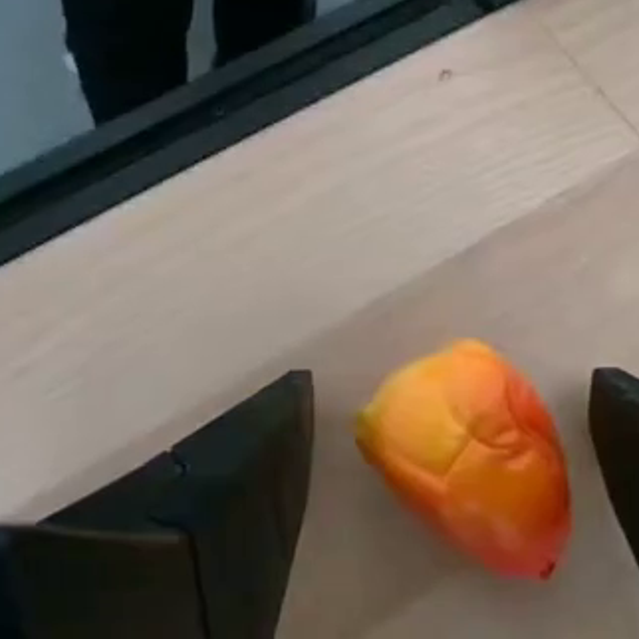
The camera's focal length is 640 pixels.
Check the distance from my fingertips to the longer red-orange fruit.
2.4 centimeters
